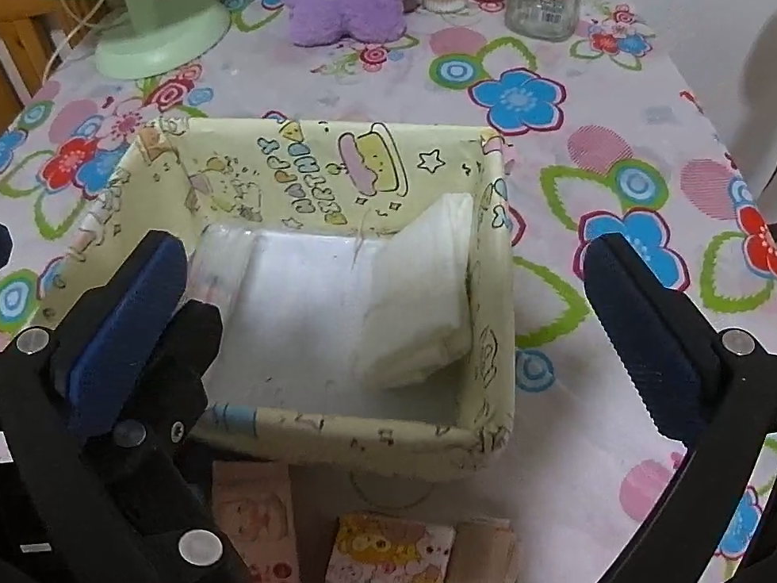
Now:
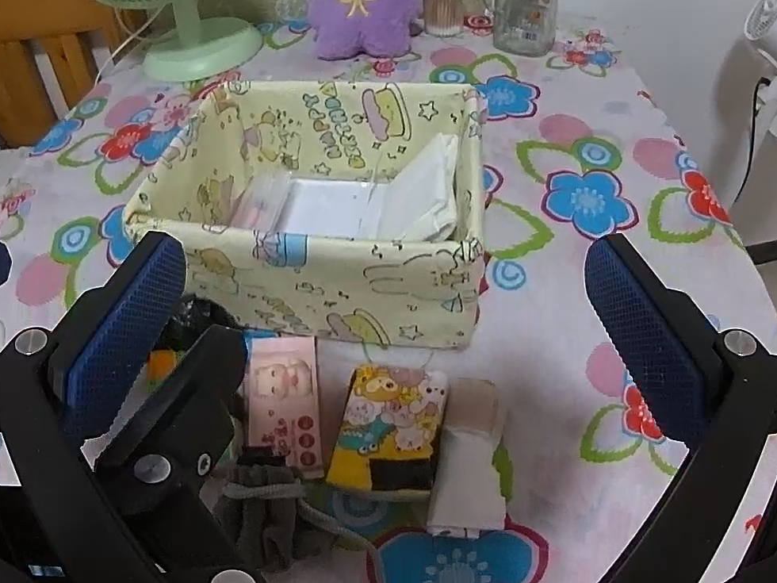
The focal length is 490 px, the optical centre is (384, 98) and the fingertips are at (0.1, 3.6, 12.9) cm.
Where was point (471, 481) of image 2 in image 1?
out of view
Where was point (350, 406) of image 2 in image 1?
[334, 564]
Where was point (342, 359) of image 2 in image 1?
[323, 490]
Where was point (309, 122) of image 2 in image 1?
[269, 172]
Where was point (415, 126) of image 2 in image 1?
[413, 180]
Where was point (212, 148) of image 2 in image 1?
[142, 212]
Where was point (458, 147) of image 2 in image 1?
[473, 214]
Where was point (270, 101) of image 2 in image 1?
[217, 146]
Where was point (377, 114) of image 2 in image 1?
[359, 164]
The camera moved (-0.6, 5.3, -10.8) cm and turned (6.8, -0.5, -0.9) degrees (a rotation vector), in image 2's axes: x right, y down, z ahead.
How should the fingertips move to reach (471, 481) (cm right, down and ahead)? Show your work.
Same point in image 1: out of view, so can't triangulate
Depth by eye: about 18.3 cm
Right of the camera: about 4.3 cm
Down from the camera: about 18.8 cm
Offset = (right, down, depth) - fingertips = (4.3, 18.8, 18.3) - (0.1, 3.6, 12.9) = (4.2, 15.2, 5.4) cm
Between the fingers? no
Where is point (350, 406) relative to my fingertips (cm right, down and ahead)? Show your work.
Same point in image 1: (334, 564)
Lens distortion: too large to triangulate
Depth by eye: about 22.1 cm
Right of the camera: about -1.8 cm
Down from the camera: about 16.3 cm
Offset = (right, down, depth) - fingertips = (-1.8, 16.3, 22.1) - (0.1, 3.6, 12.9) = (-1.9, 12.7, 9.2) cm
Between the fingers? no
